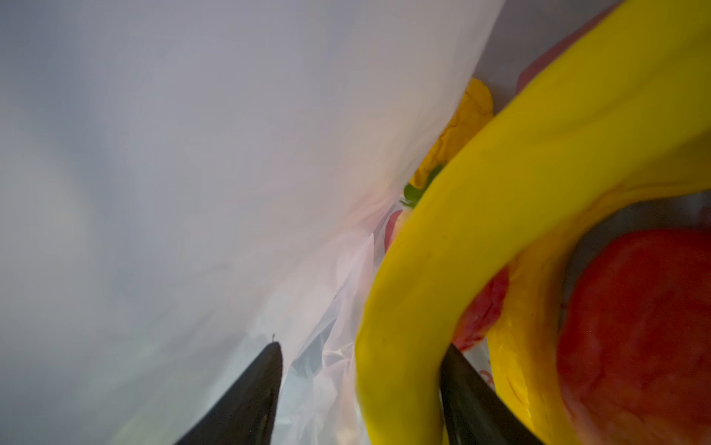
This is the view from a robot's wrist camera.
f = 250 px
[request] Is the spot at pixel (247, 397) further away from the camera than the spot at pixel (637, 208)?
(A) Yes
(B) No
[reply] B
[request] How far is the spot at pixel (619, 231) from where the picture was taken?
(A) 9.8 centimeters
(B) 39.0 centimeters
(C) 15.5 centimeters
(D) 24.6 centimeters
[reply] A
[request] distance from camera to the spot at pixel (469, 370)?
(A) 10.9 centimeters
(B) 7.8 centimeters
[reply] B
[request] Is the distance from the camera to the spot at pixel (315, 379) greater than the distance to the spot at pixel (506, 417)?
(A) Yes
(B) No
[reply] A
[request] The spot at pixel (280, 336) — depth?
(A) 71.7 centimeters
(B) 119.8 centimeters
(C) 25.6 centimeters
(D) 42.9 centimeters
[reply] C
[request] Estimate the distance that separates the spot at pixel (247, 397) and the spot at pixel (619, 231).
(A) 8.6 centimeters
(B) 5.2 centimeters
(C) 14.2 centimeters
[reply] C
